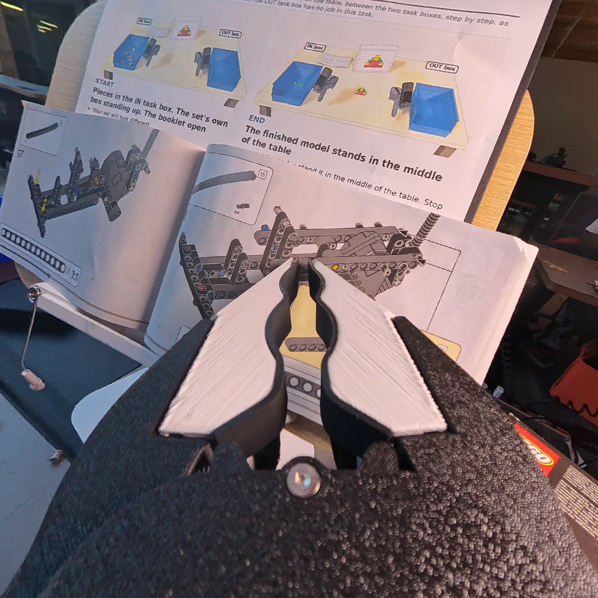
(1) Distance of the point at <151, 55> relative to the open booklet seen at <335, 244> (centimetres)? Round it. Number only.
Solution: 19
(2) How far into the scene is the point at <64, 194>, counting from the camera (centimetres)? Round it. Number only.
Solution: 22
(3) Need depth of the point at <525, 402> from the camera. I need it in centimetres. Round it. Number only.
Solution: 149
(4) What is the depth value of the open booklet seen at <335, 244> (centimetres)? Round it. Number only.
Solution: 16
